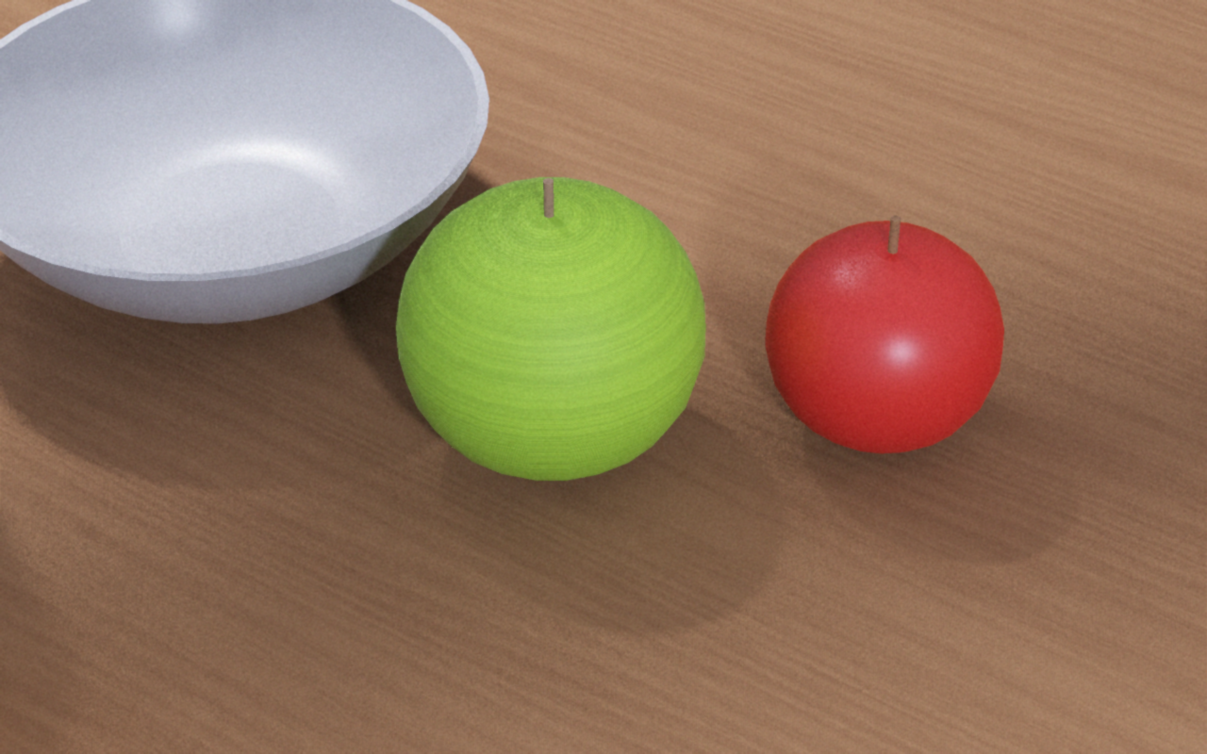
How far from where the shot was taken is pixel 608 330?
56.0 cm

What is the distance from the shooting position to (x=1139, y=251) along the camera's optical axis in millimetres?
679

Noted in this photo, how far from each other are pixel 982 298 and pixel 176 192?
0.249m

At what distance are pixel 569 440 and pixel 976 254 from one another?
168 mm

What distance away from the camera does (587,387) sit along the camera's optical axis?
0.561 metres

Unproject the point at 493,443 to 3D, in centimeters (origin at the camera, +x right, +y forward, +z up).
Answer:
(-2.7, 57.3, -1.6)

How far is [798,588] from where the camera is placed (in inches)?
22.71

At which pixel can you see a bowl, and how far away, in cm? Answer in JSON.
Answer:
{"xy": [228, 148], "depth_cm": 71.1}

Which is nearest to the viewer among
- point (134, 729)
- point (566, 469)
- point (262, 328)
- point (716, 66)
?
point (134, 729)

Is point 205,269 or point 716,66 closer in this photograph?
point 205,269

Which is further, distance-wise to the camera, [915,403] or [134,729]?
[915,403]

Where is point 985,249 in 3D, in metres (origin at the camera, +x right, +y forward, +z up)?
(0.111, 0.680, 0.037)

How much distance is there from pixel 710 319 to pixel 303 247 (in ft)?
0.394

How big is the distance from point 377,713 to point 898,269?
0.169 metres

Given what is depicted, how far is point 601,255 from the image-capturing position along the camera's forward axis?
56.5 centimetres

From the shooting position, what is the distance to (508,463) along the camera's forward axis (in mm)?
578

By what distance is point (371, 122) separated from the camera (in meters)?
0.704

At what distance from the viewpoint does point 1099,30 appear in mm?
769
